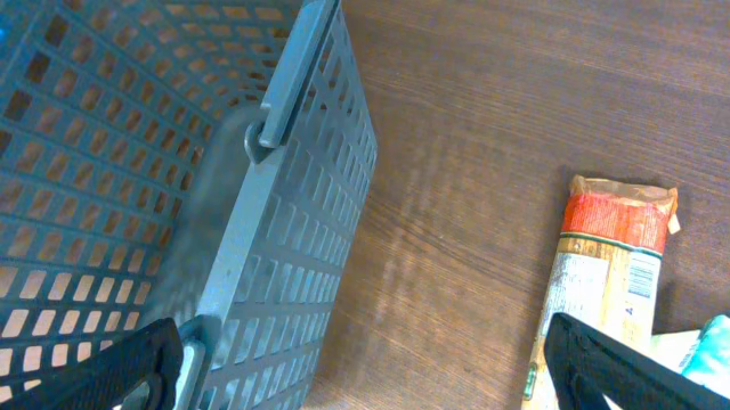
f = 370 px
The Euclidean distance from the gripper fingertips to the grey perforated basket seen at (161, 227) is 435 millimeters.
The fingertips would come level with the barcode after a forward move of 203 millimeters.
Measured sideways from the fingers, the position of the barcode is 250 millimeters to the right.
